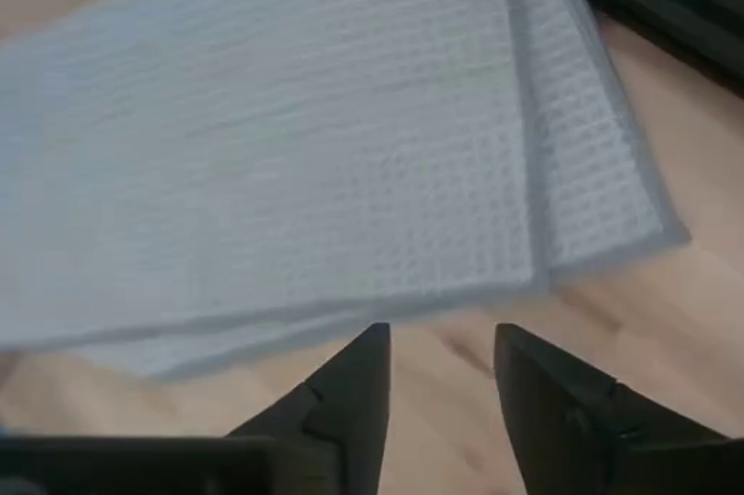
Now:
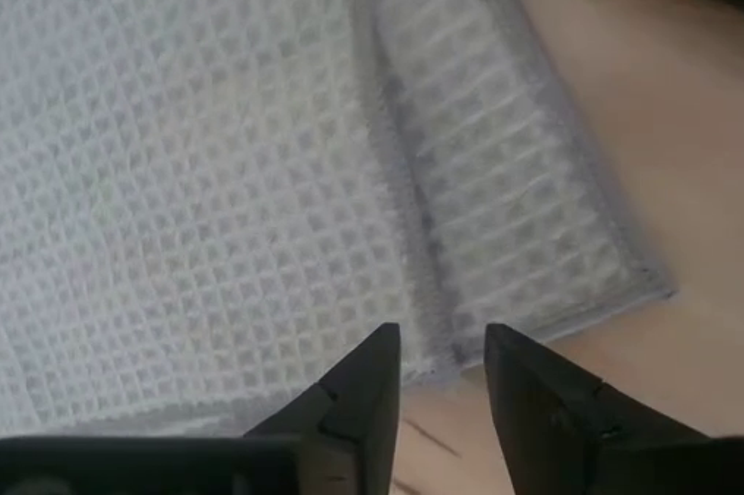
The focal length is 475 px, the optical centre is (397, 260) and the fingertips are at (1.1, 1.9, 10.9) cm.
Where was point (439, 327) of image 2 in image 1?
[540, 253]
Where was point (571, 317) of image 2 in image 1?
[625, 252]
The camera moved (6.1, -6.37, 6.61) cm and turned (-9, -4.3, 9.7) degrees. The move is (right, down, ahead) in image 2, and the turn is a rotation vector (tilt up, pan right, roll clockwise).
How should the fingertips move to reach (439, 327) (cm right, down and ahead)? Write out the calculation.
In image 1: (540, 253)
Lens distortion: small
Corrected for the turn = (540, 253) rotated by (9, 4.3, -9.7) degrees = (573, 148)
Parallax in y = 148 − 327 = -179 px
Pixels from centre = 148 − 260 = -112 px
Depth = (focal length × move down − pixels from centre × move ahead) ÷ parallax = (475 × (-6.37) − (-112) × 6.61) ÷ (-179) = (-3025.75 − (-740.32)) ÷ (-179) = -2285.43 ÷ (-179) = 12.8 cm
Right of the camera = (x − centre x) × depth ÷ focal length = (439 − 397) × 12.8 ÷ 475 = 1.1 cm
Down from the camera = (y − centre y) × depth ÷ focal length = (327 − 260) × 12.8 ÷ 475 = 1.8 cm
From the fingertips = (right, down, depth) − fingertips = (1.1, 1.8, 12.8) − (1.1, 1.9, 10.9) = (0.0, -0.1, 1.9) cm
Between the fingers? no
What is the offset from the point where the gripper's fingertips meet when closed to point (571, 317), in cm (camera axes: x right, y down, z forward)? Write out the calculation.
In image 1: (625, 252)
Lens distortion: small
Corrected for the turn = (625, 252) rotated by (9, 4.3, -9.7) degrees = (665, 131)
Parallax in y = 131 − 317 = -186 px
Pixels from centre = 131 − 260 = -129 px
Depth = (focal length × move down − pixels from centre × move ahead) ÷ parallax = (475 × (-6.37) − (-129) × 6.61) ÷ (-186) = (-3025.75 − (-852.69)) ÷ (-186) = -2173.06 ÷ (-186) = 11.7 cm
Right of the camera = (x − centre x) × depth ÷ focal length = (571 − 397) × 11.7 ÷ 475 = 4.3 cm
Down from the camera = (y − centre y) × depth ÷ focal length = (317 − 260) × 11.7 ÷ 475 = 1.4 cm
From the fingertips = (right, down, depth) − fingertips = (4.3, 1.4, 11.7) − (1.1, 1.9, 10.9) = (3.2, -0.5, 0.8) cm
Between the fingers? maybe
